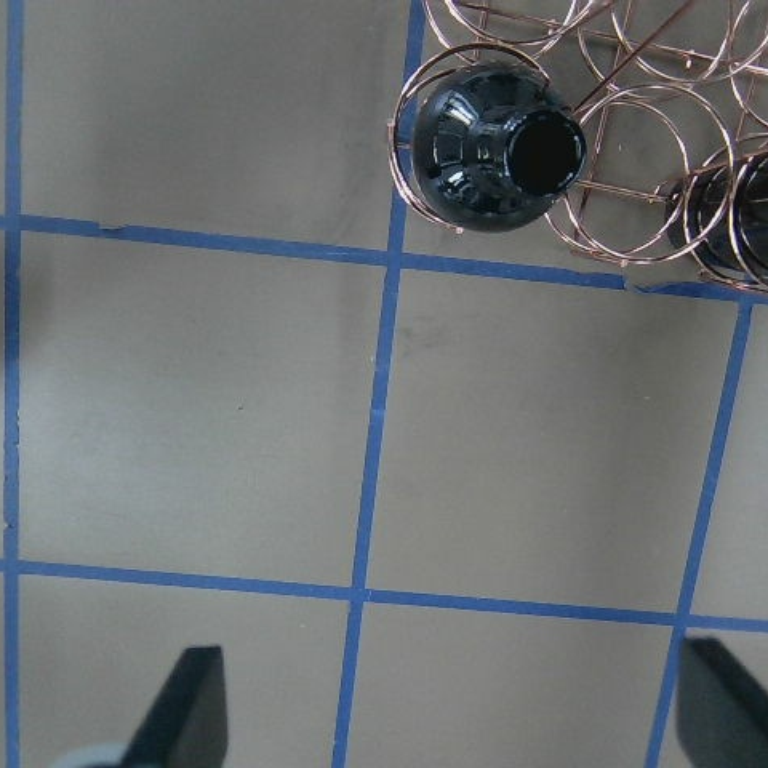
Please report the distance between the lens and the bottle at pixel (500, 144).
~0.233 meters
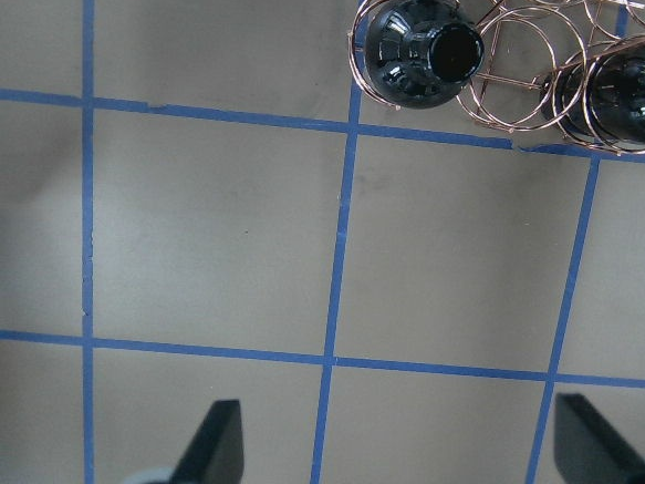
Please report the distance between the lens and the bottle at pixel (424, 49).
~0.234 meters
